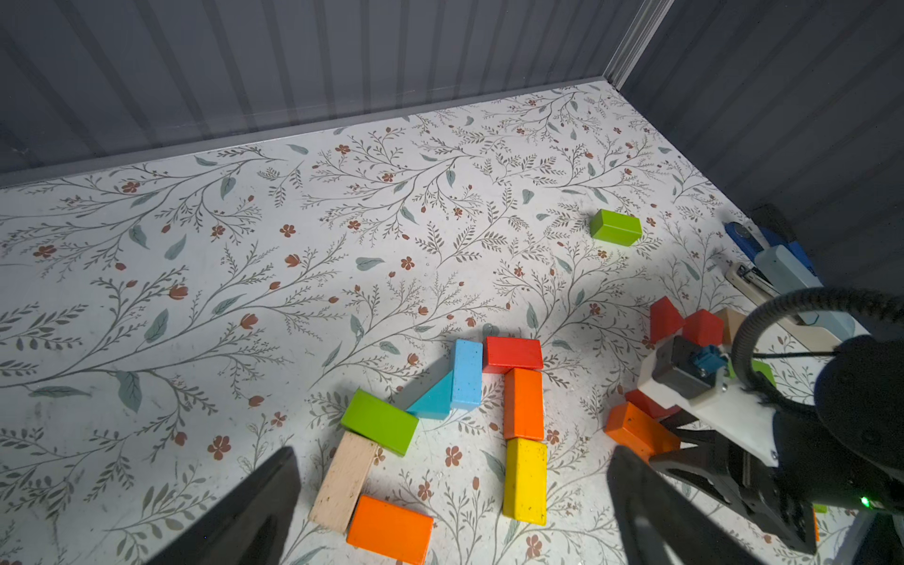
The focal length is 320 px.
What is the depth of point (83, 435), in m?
0.25
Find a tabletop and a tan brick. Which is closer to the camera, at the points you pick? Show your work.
Tabletop: pixel (245, 273), depth ≈ 33.2 cm
Tan brick: pixel (345, 481), depth ≈ 24.2 cm
Compare the depths: 24.2 < 33.2
Answer: tan brick
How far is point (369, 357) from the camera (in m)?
0.32
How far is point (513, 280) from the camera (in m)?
0.40
